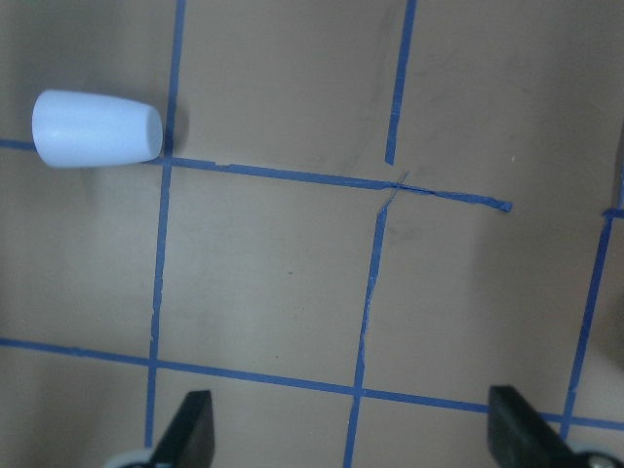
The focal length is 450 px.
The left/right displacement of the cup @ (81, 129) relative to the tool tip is 24 cm to the left.
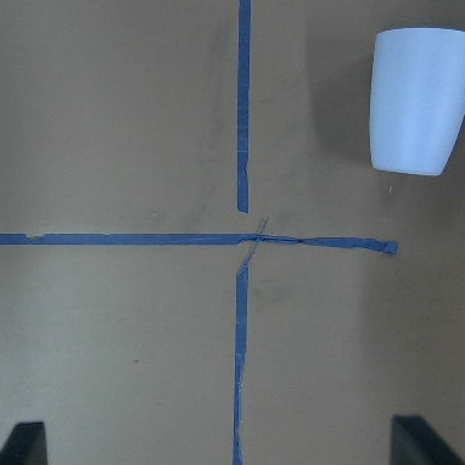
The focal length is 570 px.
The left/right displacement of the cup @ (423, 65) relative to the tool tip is 18 cm to the right.
